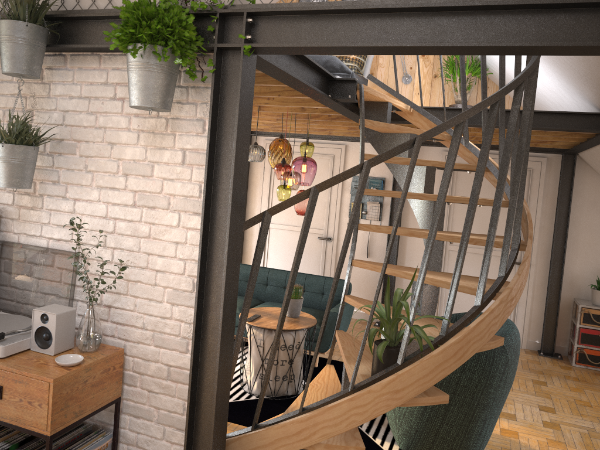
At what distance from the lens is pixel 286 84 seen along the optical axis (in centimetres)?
294

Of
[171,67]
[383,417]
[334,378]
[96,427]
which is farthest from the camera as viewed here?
[383,417]

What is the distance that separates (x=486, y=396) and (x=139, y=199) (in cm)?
245

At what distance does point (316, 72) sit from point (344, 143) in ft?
12.5

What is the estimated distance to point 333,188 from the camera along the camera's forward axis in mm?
6999

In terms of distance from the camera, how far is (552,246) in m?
6.09

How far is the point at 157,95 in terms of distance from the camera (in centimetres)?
212

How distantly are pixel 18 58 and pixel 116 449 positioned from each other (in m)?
1.87

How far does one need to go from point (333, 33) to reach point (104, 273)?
1.44 meters

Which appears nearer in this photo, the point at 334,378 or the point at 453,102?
the point at 334,378

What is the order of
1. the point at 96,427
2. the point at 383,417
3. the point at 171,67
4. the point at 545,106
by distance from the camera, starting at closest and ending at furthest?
1. the point at 171,67
2. the point at 96,427
3. the point at 383,417
4. the point at 545,106

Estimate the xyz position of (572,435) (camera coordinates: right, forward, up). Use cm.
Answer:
(214, 407, -182)

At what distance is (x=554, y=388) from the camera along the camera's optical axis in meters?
5.04

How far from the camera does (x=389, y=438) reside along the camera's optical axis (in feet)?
12.3

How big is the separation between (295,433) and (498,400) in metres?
1.69

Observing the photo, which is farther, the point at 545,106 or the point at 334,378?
the point at 545,106

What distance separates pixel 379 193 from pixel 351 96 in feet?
2.19

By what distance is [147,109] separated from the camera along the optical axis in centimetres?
220

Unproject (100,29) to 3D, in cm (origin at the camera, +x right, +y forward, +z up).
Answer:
(-94, 244, 82)

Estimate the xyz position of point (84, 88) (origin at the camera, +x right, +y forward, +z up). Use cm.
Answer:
(-105, 253, 56)

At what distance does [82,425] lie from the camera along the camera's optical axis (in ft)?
8.14

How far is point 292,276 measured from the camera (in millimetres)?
2363

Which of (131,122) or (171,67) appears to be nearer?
(171,67)
